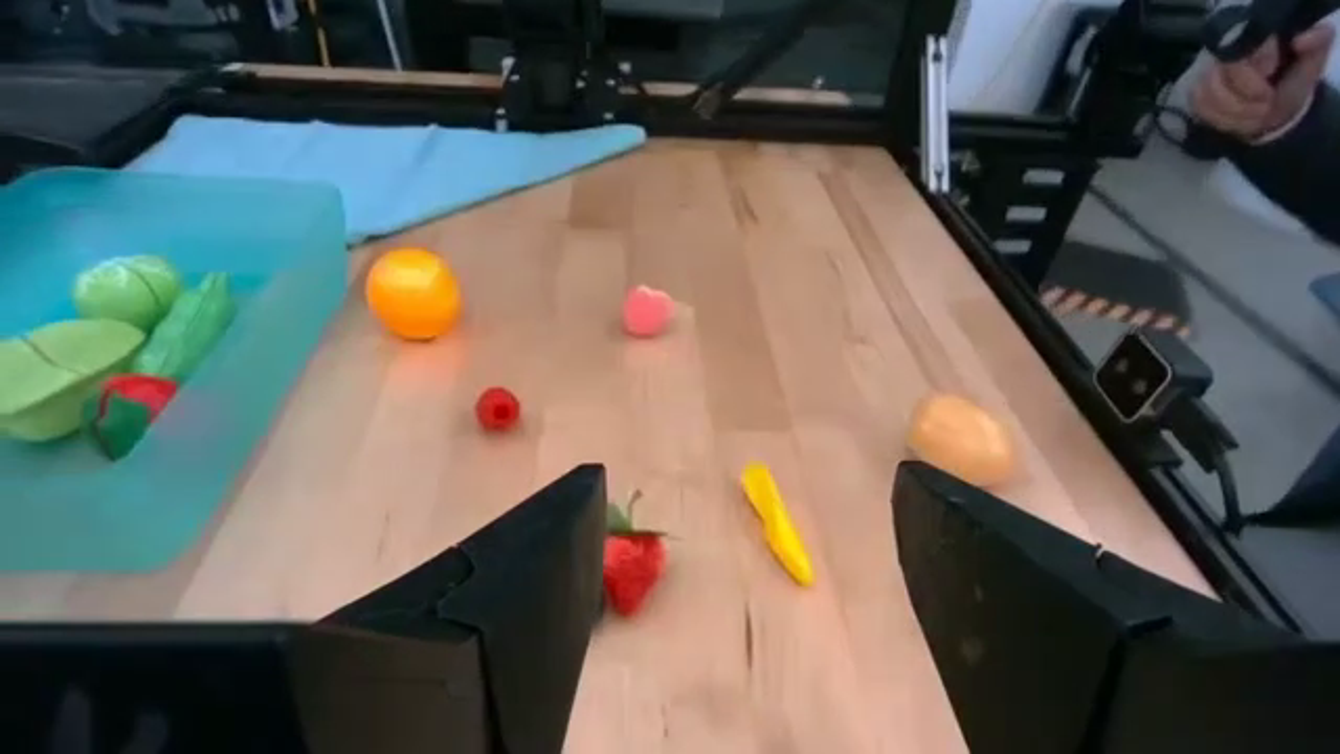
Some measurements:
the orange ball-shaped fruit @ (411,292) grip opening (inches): 2.3
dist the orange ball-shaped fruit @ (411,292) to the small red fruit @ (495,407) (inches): 3.9
